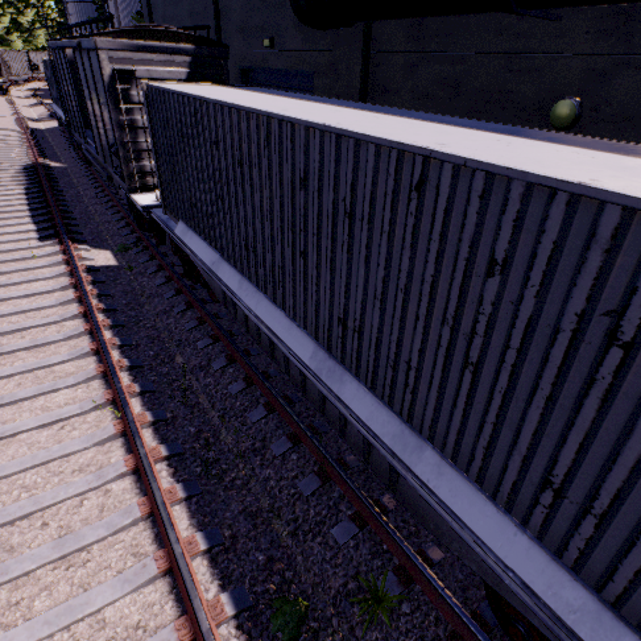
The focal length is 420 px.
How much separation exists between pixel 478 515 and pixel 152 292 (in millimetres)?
8881

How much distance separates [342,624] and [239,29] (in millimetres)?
17007

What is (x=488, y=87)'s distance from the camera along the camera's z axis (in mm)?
7473

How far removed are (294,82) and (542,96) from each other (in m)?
8.77

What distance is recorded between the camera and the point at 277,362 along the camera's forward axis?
6.25m

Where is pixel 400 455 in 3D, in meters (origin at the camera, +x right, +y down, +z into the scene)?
(0.76, 1.27, 3.88)

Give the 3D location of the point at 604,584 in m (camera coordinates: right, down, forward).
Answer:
(1.83, 1.70, 2.56)

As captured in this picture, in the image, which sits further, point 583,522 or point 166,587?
point 166,587

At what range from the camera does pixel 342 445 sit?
5.98 metres

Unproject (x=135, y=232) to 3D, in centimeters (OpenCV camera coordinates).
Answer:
(-557, -264, 1327)

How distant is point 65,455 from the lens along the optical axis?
580cm

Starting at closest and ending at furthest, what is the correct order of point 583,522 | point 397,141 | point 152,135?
point 583,522 → point 397,141 → point 152,135

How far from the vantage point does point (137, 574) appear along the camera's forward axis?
439 centimetres

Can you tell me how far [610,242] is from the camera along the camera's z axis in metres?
2.08

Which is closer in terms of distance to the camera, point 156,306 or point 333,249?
point 333,249

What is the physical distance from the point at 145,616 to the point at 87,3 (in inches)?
2211

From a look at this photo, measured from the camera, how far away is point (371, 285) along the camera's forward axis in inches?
157

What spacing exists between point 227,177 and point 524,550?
5.79 metres

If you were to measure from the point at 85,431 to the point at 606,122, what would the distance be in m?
8.78

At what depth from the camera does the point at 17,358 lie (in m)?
7.71

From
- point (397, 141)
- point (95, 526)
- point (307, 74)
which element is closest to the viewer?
point (397, 141)

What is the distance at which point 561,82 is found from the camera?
641 centimetres
